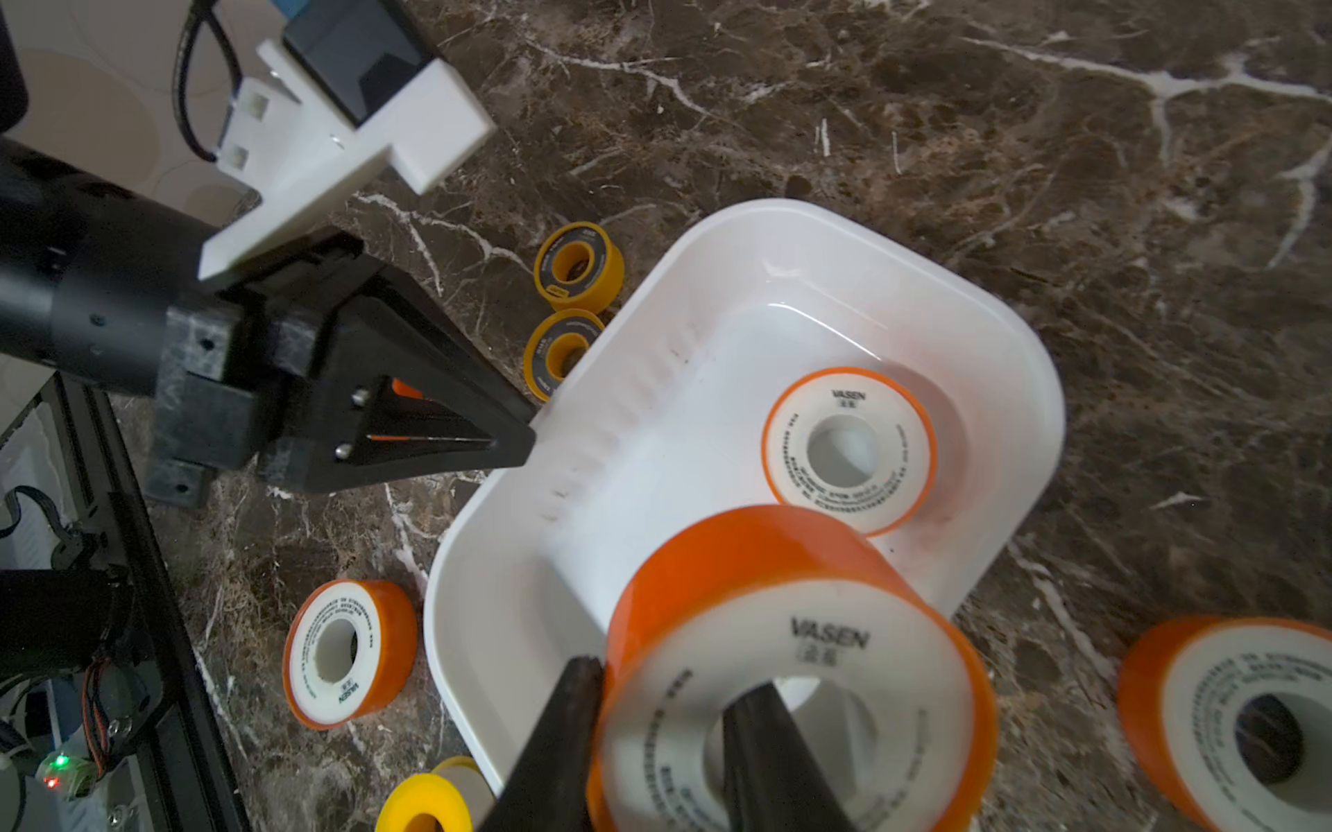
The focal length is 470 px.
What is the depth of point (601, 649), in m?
0.237
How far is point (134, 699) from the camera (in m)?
0.313
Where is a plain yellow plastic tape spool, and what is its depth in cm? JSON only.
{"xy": [580, 264], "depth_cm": 30.7}
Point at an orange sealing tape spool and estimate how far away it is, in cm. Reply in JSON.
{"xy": [349, 656], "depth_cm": 26.7}
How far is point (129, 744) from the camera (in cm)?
30.8
